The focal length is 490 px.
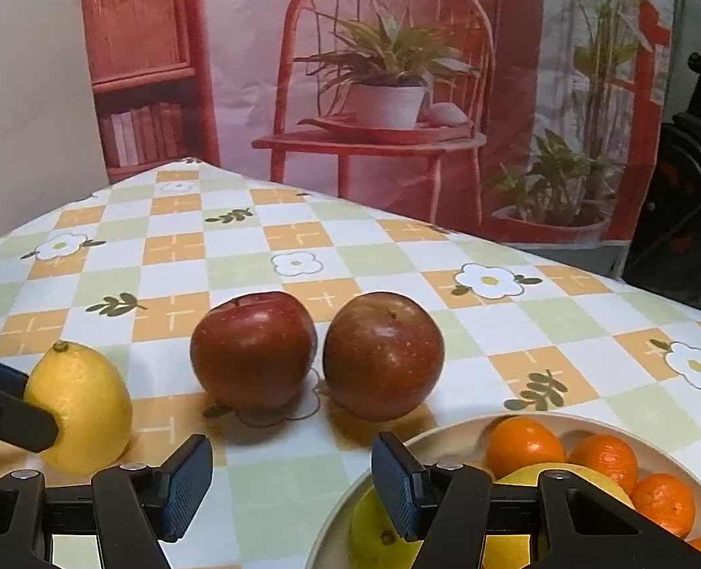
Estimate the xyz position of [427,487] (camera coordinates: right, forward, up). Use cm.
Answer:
(1.7, 9.8, -4.2)

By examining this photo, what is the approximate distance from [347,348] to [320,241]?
0.718 ft

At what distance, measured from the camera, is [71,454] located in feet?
0.612

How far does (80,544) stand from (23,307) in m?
0.234

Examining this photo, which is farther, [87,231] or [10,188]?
[10,188]

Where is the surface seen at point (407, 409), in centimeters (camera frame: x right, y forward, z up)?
(2.9, 23.7, -6.1)

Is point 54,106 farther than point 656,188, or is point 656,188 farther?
point 656,188

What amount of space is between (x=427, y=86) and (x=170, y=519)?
91.6 centimetres

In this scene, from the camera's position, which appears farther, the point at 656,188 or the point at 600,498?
the point at 656,188

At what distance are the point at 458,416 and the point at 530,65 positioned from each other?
877mm

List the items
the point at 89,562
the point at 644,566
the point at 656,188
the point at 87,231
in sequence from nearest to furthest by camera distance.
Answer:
the point at 644,566 → the point at 89,562 → the point at 87,231 → the point at 656,188

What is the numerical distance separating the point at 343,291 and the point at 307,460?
0.523 feet

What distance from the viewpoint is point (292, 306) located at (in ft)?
0.801

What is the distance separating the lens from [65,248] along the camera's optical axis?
1.370 ft

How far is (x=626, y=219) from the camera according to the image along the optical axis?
1.133 metres

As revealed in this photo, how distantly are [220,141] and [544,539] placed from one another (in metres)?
0.866

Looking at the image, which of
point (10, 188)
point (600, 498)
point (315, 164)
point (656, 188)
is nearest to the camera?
point (600, 498)

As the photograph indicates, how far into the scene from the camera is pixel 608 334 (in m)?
0.332

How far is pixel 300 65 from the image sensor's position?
80.9 centimetres

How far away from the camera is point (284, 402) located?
24.2 centimetres

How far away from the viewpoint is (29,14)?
84.9cm

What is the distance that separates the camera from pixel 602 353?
12.22 inches

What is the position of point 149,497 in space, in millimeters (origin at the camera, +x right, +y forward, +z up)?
(-40, 88, -43)
